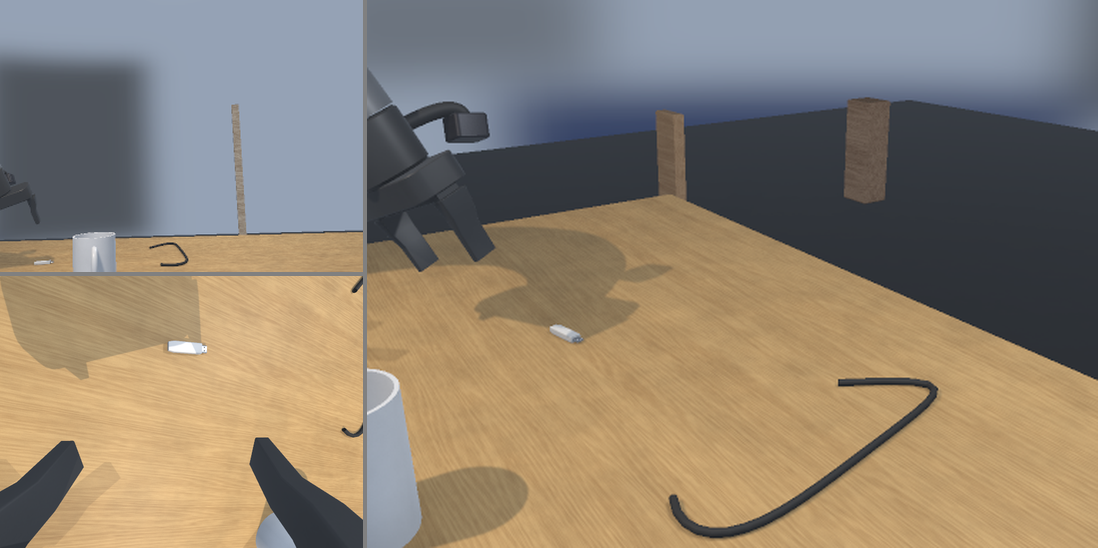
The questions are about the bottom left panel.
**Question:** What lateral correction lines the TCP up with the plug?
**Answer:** Right: 1.5 cm.

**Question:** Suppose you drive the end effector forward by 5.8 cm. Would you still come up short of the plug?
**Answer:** Yes.

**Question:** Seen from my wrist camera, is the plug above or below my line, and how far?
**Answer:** Up: 4.4 cm.

